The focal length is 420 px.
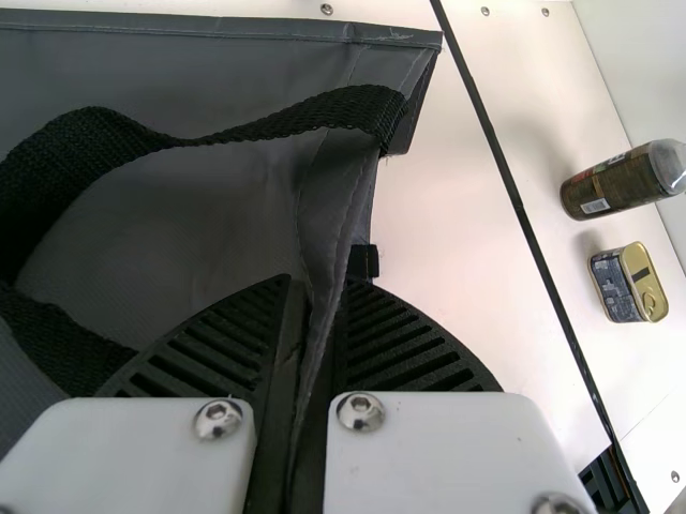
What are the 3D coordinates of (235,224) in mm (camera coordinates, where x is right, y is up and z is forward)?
(-82, 20, 318)

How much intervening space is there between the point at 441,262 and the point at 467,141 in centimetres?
16.6

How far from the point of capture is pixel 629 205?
50.3 centimetres

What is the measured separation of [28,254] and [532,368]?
487 mm

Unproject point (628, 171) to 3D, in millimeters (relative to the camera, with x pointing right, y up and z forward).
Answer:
(336, 92, 487)

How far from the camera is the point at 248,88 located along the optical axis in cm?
33.7

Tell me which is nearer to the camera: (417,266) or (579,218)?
(417,266)

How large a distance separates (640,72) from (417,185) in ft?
1.554

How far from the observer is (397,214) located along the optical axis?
44.2 centimetres

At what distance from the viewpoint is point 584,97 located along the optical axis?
2.133 feet

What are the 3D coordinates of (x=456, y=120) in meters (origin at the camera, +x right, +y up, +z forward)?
(0.139, 0.160, 0.512)

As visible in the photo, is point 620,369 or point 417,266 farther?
point 620,369

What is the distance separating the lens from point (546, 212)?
0.549m

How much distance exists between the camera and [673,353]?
607 millimetres

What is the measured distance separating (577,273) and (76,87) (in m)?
0.581

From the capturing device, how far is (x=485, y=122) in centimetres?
53.5

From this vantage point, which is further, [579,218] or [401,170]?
[579,218]

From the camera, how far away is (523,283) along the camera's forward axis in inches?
19.76

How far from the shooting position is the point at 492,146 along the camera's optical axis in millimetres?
532

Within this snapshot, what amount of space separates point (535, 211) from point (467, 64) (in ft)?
0.693

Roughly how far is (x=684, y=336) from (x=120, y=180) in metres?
0.774
